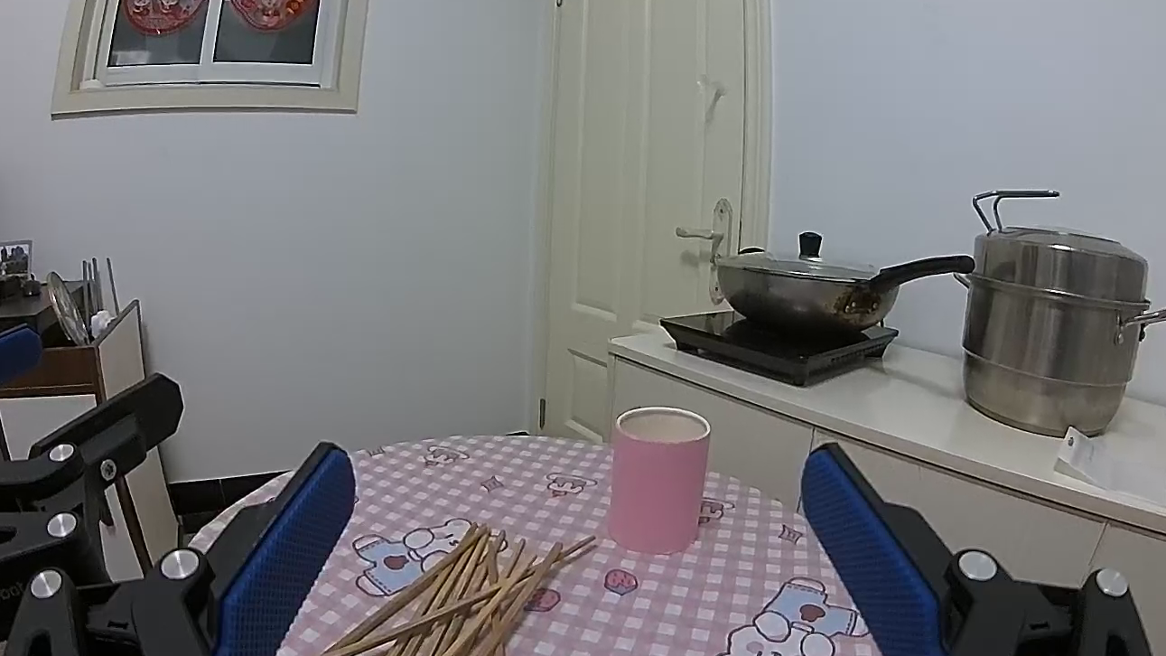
required jaw opening for the pink cup: 7.7 centimetres
the pink cup observed depth: 41.8 centimetres
